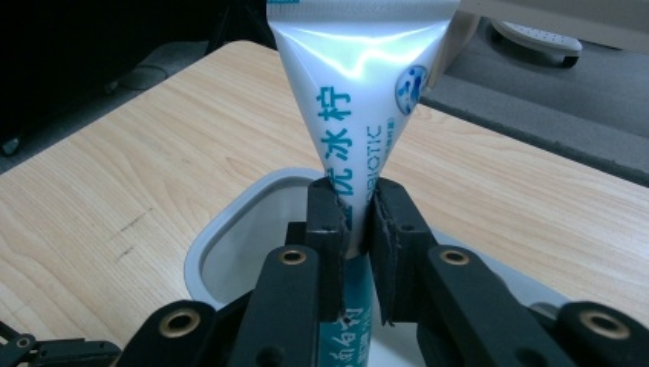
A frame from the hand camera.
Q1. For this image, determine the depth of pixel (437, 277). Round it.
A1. 7 centimeters

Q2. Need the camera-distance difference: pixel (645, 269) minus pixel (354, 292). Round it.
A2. 14 centimeters

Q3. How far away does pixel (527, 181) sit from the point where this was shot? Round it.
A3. 30 centimeters

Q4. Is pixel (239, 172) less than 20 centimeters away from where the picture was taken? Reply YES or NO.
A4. NO

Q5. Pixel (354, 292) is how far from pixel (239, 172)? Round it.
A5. 23 centimeters

